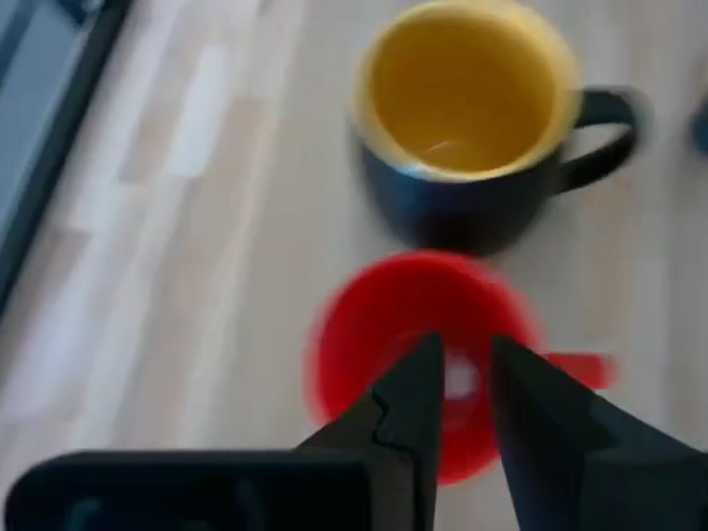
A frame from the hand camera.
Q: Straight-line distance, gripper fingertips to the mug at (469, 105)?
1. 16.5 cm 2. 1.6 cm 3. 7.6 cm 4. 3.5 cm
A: 1.
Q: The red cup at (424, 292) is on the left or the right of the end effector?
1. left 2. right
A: 1.
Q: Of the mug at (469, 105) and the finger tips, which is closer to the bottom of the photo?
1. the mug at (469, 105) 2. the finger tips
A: 2.
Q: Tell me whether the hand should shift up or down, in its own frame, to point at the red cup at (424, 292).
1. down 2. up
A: 1.
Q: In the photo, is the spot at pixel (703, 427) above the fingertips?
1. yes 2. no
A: 2.
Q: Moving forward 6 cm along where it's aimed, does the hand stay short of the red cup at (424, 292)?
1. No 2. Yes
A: 2.
